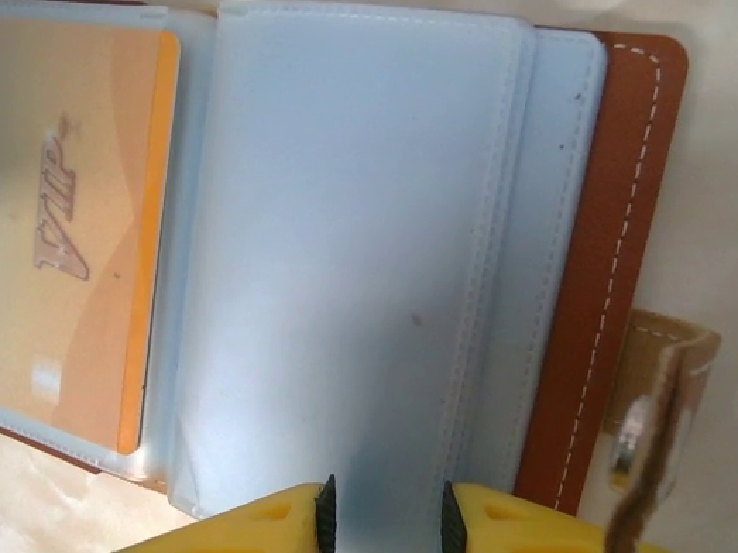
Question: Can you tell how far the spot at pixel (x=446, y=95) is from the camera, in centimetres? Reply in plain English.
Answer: It's 8.5 cm away.

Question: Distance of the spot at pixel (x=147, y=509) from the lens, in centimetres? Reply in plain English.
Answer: Its depth is about 13.0 cm.

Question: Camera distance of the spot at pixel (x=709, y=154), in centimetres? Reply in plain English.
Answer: Estimated at 8.3 cm.

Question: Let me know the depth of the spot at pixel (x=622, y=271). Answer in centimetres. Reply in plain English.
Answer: Depth: 8.3 cm.

